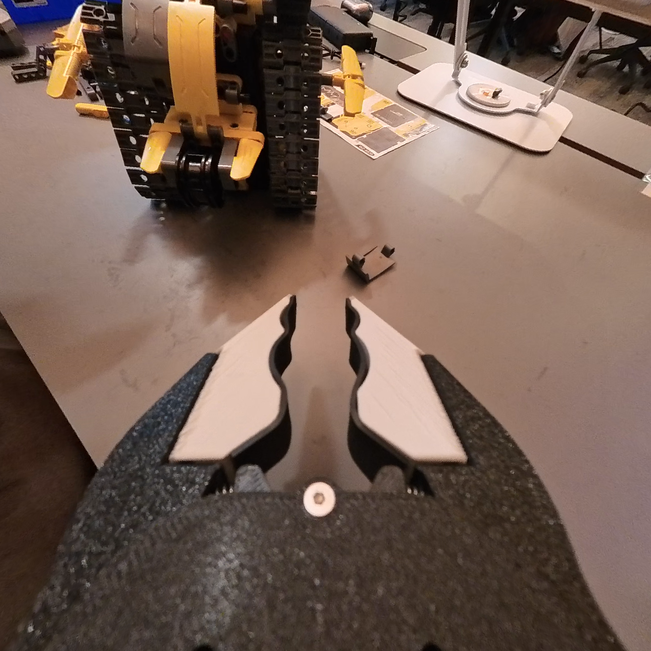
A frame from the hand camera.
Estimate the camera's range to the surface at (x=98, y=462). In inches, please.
5.7 in

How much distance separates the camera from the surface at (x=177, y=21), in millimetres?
146 mm

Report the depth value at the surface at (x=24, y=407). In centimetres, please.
15.0 cm

